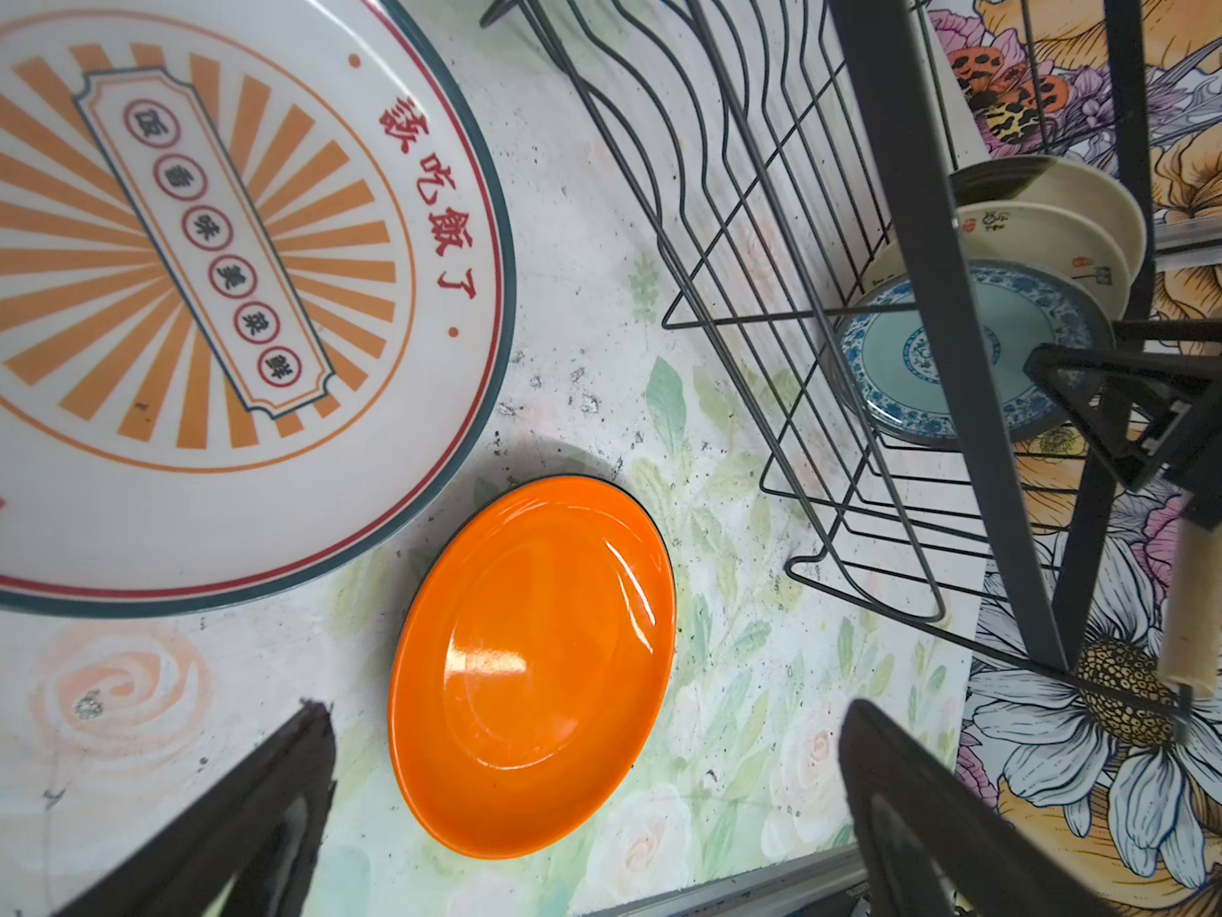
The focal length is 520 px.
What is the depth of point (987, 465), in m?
0.17
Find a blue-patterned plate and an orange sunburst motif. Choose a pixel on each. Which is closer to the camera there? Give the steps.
Blue-patterned plate: pixel (1033, 307), depth ≈ 30.3 cm
Orange sunburst motif: pixel (56, 307), depth ≈ 12.5 cm
Depths: 12.5 < 30.3
Answer: orange sunburst motif
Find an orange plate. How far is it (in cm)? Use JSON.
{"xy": [535, 654], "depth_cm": 23.8}
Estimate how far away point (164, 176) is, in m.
0.14
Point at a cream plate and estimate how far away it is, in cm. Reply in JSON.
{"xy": [193, 338], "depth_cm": 14.1}
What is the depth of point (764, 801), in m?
0.38
